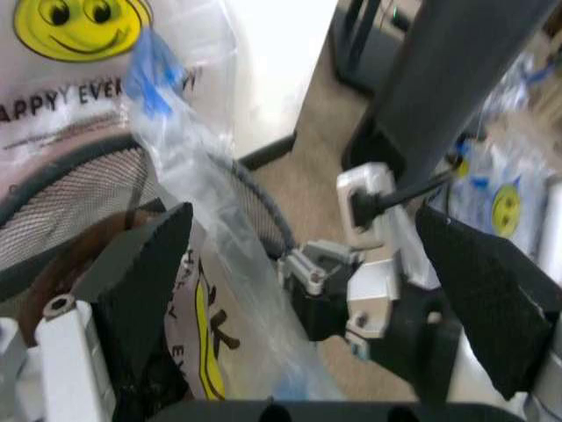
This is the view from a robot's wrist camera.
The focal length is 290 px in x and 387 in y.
What depth does the camera see the spot at pixel (433, 35) at (millimetres)? A rough figure will do. Tell me briefly. -> Approximately 623 mm.
dist the spot at pixel (433, 35) to the spot at pixel (499, 61) (millimetres)? A rough figure will do. Tell me briefly. -> Roughly 135 mm in a straight line.
The spot at pixel (314, 26) — depth (millimetres)? A rough figure will do. Tell me briefly. -> About 602 mm.
Depth estimate for the spot at pixel (440, 132), please. In millimetres, please. A rough figure will do. Tell me briefly. -> Roughly 695 mm from the viewpoint.
What distance is the spot at pixel (499, 61) from the camera at (millimetres)? A rough figure will do. Answer in a sentence. -> I'd estimate 589 mm.
How far from the camera would you say the spot at pixel (313, 310) is (millimetres)? A rough figure will do. Tell me briefly. -> Depth: 212 mm.
